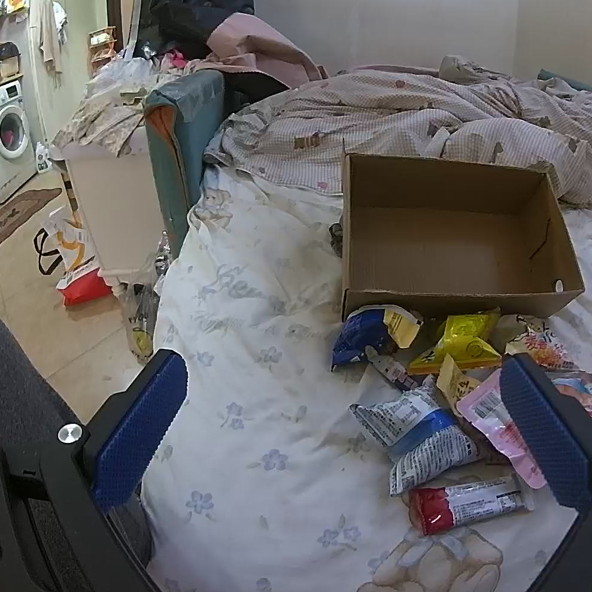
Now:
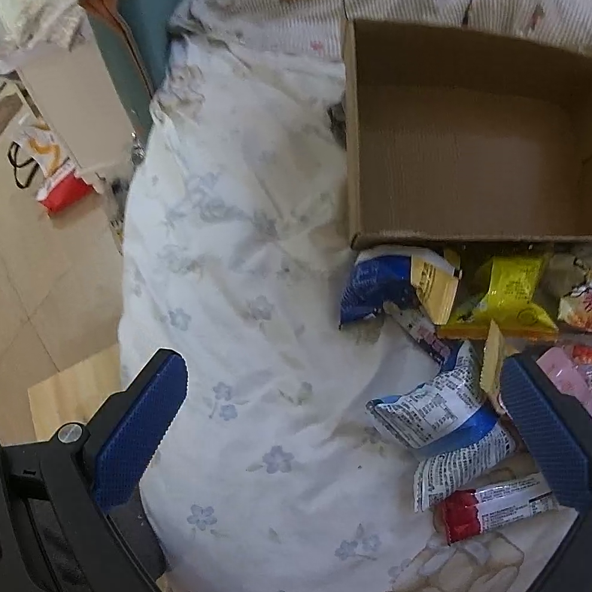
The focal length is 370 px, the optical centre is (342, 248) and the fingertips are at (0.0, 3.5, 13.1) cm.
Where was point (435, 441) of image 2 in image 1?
[404, 435]
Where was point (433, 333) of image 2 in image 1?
[404, 373]
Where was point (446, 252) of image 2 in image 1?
[412, 311]
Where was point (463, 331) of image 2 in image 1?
[427, 369]
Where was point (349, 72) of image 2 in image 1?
[345, 193]
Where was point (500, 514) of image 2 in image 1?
[470, 506]
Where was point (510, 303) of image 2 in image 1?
[460, 339]
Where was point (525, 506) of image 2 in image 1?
[493, 501]
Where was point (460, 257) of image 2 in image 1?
[425, 320]
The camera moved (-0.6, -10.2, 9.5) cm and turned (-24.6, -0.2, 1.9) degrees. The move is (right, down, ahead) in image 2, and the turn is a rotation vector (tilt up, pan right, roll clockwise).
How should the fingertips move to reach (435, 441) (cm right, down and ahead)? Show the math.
In image 1: (404, 435)
Lens distortion: large, but it has little effect on this depth
Corrected for the turn = (404, 435) rotated by (24.6, 0.2, -1.9) degrees = (402, 260)
Parallax in y = 260 - 441 = -181 px
Pixels from centre = 260 - 248 = 12 px
Depth = (focal length * move down - pixels from centre * move ahead) / parallax = (370 * (-10.2) - 12 * 9.5) / (-181) = (-3774 - 114) / (-181) = -3888 / (-181) = 21.5 cm
Right of the camera ≈ 6.1 cm
Down from the camera ≈ 12.8 cm
Offset = (right, down, depth) - fingertips = (6.1, 12.8, 21.5) - (0.0, 3.5, 13.1) = (6.1, 9.3, 8.4) cm
Is that point where the fingertips would close? no
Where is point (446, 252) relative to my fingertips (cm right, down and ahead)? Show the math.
In image 1: (412, 311)
Lens distortion: small
Corrected for the turn = (412, 311) rotated by (24.6, 0.2, -1.9) degrees = (414, 147)
Parallax in y = 147 - 252 = -105 px
Pixels from centre = 147 - 248 = -101 px
Depth = (focal length * move down - pixels from centre * move ahead) / parallax = (370 * (-10.2) - (-101) * 9.5) / (-105) = (-3774 - (-959.5)) / (-105) = -2814.5 / (-105) = 26.8 cm
Right of the camera ≈ 7.7 cm
Down from the camera ≈ 0.3 cm
Offset = (right, down, depth) - fingertips = (7.7, 0.3, 26.8) - (0.0, 3.5, 13.1) = (7.7, -3.2, 13.7) cm
Is that point where the fingertips would close? no
